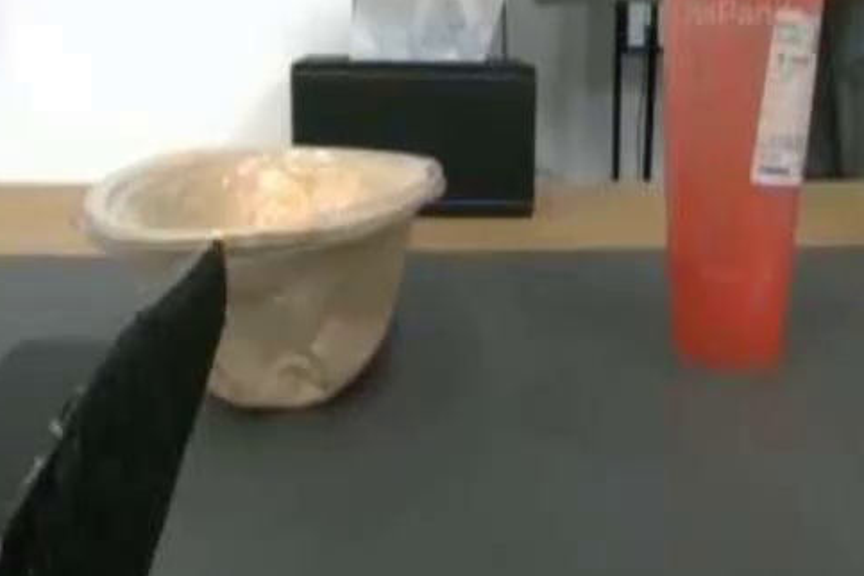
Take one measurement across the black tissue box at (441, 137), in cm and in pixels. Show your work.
Real size: about 19.2 cm
Edge pixels: (292, 134), (534, 139)
Size in the image = sqrt((534 - 292)^2 + (139 - 134)^2) = 242 px
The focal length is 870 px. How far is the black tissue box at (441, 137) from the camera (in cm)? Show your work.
Distance = focal length * real size / size in the image = 870 * 19.2 / 242 = 69.0 cm
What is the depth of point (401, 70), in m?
0.69
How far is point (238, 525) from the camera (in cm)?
30.0
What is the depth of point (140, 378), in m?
0.10
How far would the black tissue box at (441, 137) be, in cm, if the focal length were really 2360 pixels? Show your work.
Distance = focal length * real size / size in the image = 2360 * 19.2 / 242 = 187.2 cm
